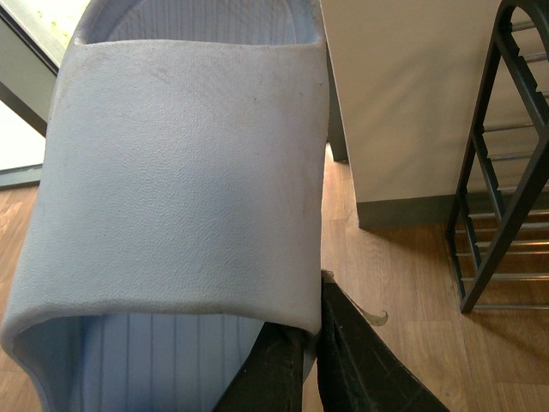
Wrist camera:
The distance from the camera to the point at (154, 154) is 7.1 cm.
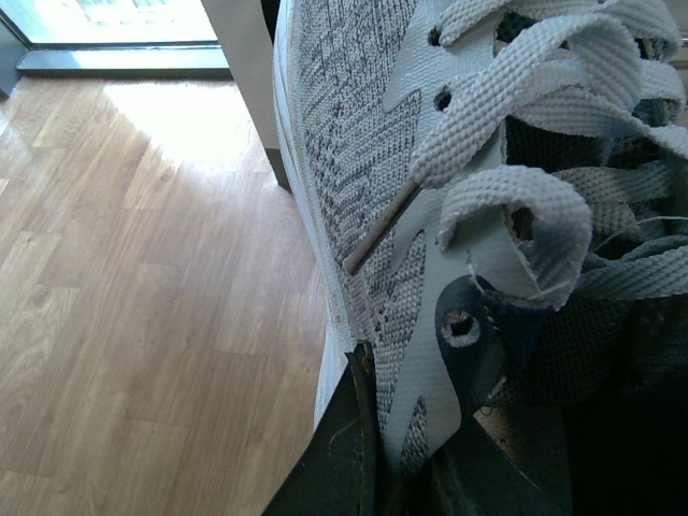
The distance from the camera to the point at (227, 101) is 94.5 cm.
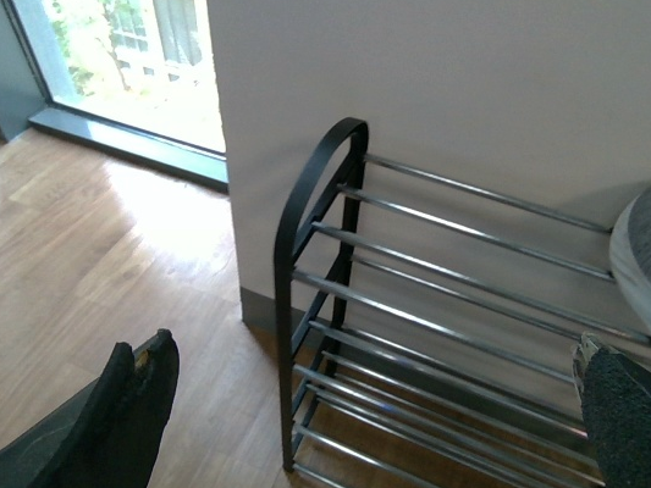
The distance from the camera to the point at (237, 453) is 75.4 cm.
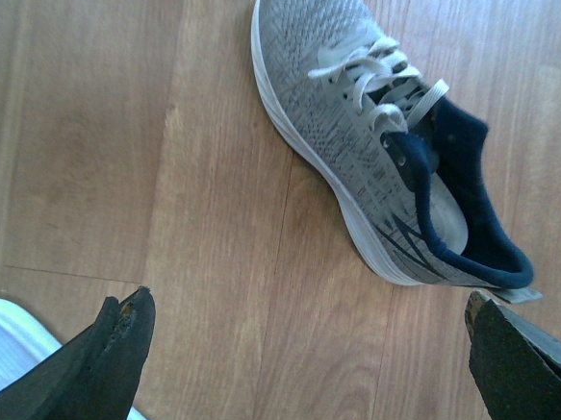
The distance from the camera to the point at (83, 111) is 28.0 cm.
